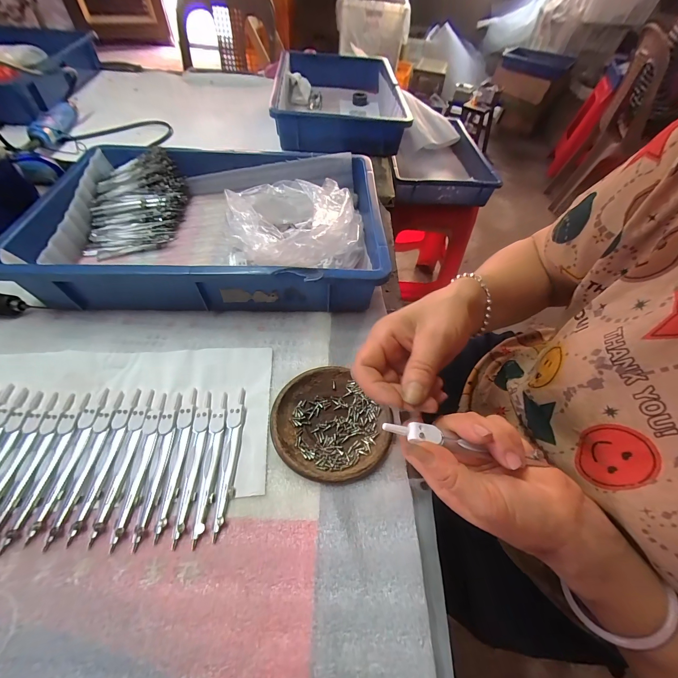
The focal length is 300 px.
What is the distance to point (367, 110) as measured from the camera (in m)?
0.809

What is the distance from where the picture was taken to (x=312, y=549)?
0.239m

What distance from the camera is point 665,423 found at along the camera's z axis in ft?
0.649

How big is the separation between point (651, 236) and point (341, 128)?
1.925 ft

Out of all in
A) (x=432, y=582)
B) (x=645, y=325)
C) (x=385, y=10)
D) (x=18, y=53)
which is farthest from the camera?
(x=385, y=10)

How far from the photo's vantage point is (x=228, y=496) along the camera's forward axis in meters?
0.260

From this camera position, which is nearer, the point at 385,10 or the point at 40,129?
the point at 40,129

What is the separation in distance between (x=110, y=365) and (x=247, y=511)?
8.68 inches

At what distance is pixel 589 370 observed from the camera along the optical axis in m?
0.234

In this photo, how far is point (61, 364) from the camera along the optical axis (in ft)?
1.047

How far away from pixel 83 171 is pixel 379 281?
46.3 centimetres

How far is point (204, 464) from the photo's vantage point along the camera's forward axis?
27.4cm

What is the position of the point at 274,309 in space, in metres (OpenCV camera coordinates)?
(-0.082, -0.038, 0.378)

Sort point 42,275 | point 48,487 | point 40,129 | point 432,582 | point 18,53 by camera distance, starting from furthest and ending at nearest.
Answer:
point 18,53 → point 40,129 → point 42,275 → point 48,487 → point 432,582

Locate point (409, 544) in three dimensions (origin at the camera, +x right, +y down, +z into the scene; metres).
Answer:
(0.055, 0.160, 0.233)

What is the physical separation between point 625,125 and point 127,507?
90.38 inches

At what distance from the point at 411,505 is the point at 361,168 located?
477 millimetres

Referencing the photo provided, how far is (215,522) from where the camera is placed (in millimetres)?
249

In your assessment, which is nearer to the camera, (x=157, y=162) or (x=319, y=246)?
(x=319, y=246)

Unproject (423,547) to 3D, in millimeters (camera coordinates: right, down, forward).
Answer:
(70, 172, 248)

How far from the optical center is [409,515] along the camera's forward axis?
9.64 inches

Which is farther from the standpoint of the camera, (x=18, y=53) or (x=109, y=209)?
(x=18, y=53)

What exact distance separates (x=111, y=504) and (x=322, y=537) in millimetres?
181
